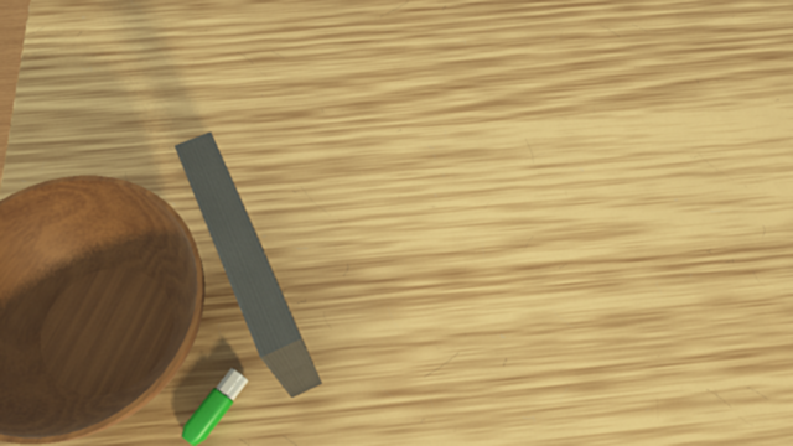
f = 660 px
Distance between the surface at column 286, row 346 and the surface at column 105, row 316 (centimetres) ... 17.9
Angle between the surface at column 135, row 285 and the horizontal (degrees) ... 0
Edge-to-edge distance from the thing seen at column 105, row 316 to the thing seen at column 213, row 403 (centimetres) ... 2.6
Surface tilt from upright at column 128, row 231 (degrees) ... 31
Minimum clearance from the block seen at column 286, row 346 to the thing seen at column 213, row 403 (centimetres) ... 2.0
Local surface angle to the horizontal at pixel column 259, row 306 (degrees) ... 0
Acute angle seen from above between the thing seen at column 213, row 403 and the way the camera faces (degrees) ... 32
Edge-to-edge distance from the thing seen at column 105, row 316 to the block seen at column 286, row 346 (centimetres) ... 1.2
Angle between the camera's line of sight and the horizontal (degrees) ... 66
